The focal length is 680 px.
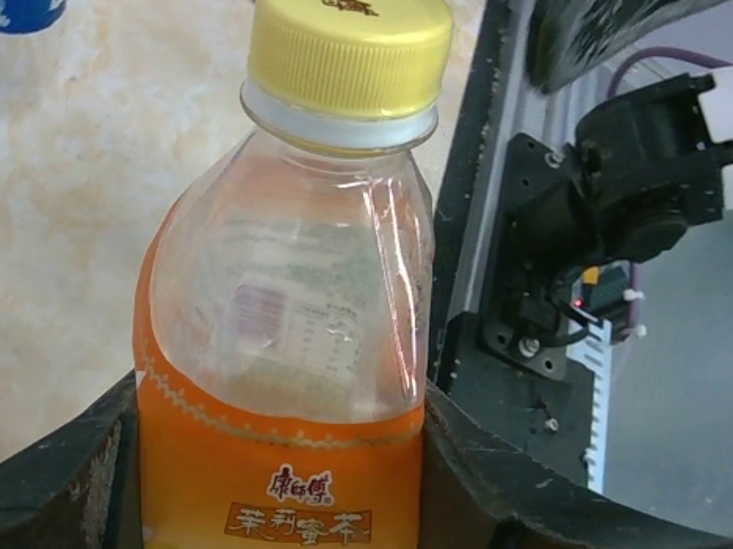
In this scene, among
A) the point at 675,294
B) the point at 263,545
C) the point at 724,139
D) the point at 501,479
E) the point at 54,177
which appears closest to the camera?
the point at 501,479

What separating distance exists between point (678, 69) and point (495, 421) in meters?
0.453

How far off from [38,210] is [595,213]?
0.316m

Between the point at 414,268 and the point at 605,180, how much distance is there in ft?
1.071

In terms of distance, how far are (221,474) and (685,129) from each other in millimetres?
371

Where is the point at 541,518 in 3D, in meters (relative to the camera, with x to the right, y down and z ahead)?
(0.018, 0.025, 0.071)

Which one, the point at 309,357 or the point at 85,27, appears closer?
the point at 309,357

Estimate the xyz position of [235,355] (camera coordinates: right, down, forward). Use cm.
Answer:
(-2.0, 1.3, 10.3)

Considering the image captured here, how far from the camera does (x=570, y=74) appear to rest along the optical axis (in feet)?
0.334

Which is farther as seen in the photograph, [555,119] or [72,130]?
[555,119]

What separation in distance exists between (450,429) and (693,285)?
0.569m

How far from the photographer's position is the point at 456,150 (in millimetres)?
536

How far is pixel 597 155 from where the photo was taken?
16.48 inches

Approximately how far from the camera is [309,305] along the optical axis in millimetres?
104

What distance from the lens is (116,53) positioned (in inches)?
15.73

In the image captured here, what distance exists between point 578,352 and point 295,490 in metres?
0.428

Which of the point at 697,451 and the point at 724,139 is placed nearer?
the point at 724,139

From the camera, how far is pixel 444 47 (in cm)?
10.0

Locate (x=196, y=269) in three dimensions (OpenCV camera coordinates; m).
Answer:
(-0.027, -0.001, 0.106)

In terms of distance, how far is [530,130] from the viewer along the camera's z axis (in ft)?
1.911

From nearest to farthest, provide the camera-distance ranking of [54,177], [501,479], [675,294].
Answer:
[501,479], [54,177], [675,294]

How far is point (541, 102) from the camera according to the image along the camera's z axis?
61.0cm

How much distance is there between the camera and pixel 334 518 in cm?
10.9
